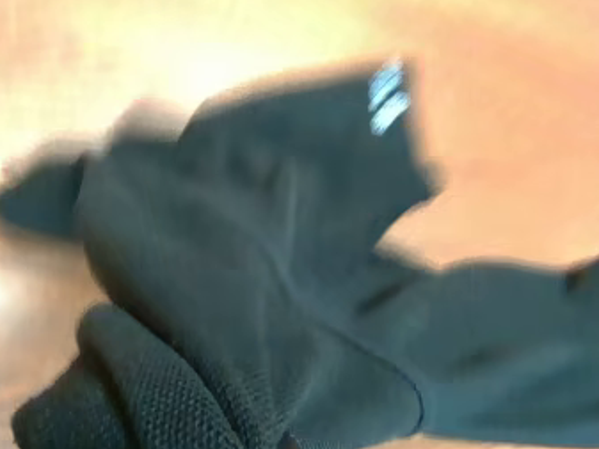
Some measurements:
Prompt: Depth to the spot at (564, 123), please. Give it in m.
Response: 0.730 meters

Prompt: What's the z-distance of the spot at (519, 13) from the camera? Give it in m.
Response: 0.746 meters

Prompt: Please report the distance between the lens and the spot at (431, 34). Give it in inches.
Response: 26.3 inches

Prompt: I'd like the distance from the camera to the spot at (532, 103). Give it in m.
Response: 0.713 meters

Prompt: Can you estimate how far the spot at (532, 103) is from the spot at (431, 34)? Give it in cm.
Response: 15.3 centimeters

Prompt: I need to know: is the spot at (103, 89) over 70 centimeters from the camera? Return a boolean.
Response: false

